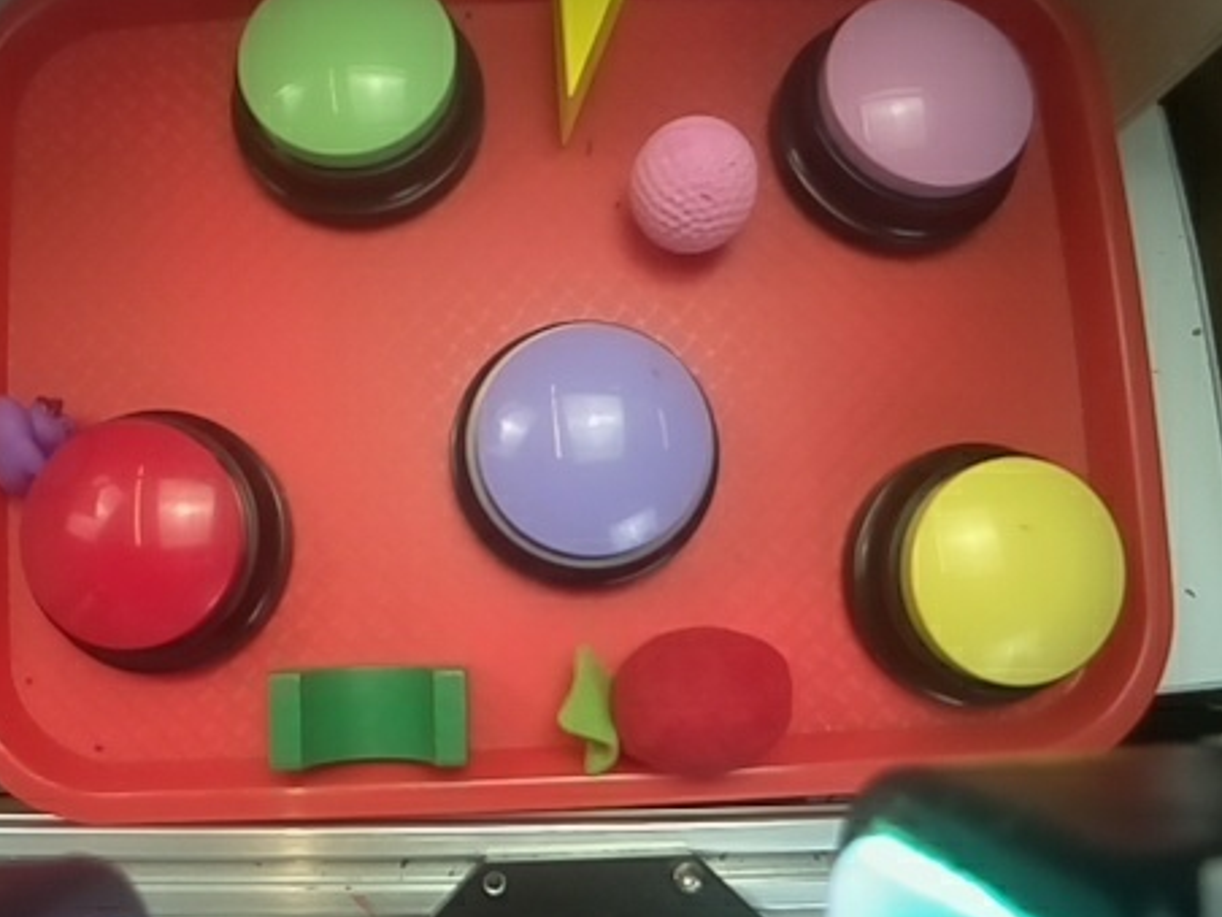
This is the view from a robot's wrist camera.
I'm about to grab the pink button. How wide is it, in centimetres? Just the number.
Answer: 7.1
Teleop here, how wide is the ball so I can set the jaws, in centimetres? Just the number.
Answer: 4.1
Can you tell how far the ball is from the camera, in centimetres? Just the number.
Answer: 27.4
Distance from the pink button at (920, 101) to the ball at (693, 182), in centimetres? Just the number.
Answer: 8.1
